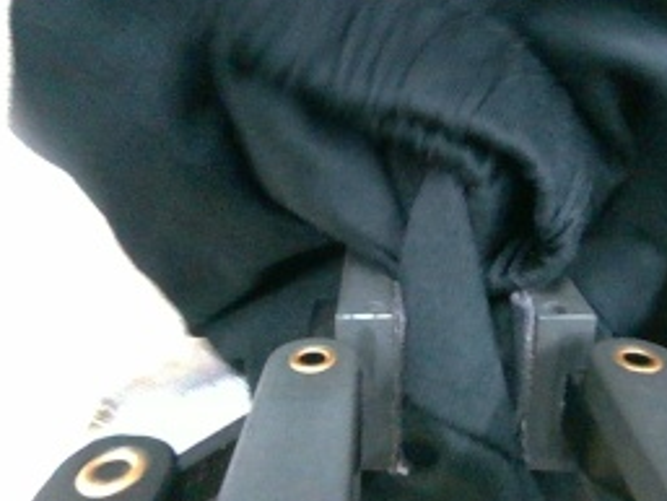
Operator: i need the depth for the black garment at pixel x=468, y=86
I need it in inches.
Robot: 3.2 in
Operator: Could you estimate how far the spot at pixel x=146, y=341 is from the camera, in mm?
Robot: 158 mm
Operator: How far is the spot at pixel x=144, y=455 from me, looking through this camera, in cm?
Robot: 6.3 cm
